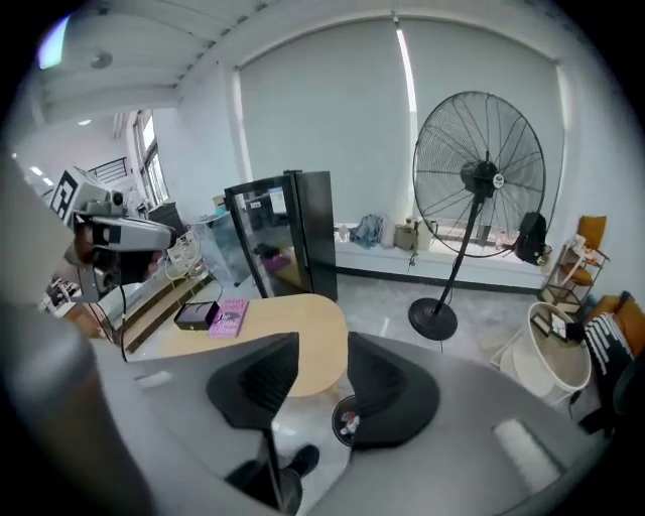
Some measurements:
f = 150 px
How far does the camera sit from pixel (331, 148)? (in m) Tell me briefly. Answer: Roughly 1.22 m.
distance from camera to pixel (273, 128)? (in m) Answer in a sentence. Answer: The depth is 1.24 m.
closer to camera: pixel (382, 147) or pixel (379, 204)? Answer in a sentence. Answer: It looks like pixel (382, 147) is nearer.
